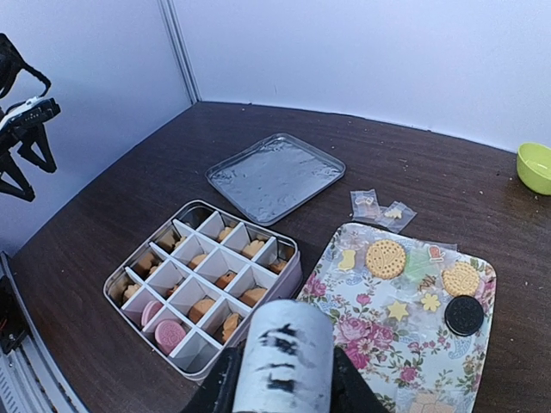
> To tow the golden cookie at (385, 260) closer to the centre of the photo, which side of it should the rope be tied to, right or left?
left
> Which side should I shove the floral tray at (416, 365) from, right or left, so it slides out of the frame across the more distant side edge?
right
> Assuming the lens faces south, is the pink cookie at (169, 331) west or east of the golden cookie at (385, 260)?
east
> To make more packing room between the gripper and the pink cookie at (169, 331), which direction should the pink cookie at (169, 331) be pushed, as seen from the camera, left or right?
left
